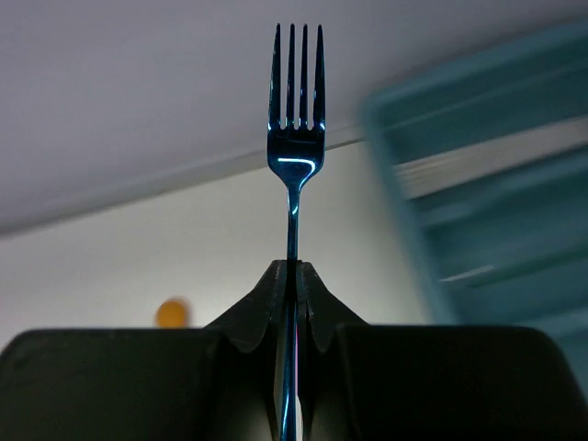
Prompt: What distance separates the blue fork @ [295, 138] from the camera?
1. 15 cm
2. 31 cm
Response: 1. 15 cm

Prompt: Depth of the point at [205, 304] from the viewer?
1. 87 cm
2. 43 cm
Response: 2. 43 cm

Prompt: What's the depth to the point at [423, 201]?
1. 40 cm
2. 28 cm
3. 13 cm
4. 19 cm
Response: 1. 40 cm

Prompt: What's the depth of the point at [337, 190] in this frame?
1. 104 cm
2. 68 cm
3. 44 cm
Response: 3. 44 cm

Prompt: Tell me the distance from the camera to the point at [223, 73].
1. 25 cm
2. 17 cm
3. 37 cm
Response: 3. 37 cm

